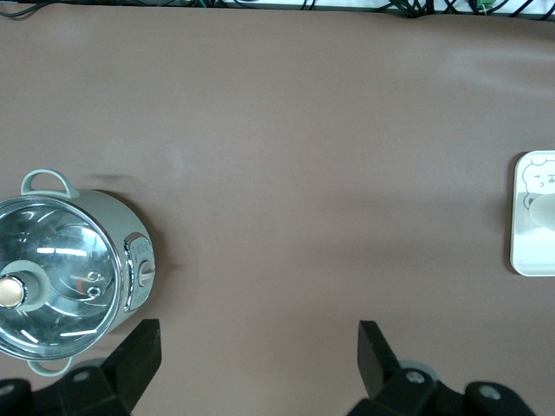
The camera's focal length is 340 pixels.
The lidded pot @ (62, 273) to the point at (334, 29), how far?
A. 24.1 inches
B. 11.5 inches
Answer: A.
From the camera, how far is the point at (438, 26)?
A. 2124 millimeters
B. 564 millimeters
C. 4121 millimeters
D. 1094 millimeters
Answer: B.
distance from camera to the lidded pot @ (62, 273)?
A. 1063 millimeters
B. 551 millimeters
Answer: B.
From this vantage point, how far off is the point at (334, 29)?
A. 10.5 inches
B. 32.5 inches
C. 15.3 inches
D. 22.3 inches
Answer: D.
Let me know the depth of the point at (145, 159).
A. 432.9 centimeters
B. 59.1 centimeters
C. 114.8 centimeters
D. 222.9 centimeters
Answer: B.
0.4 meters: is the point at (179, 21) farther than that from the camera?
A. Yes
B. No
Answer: A.
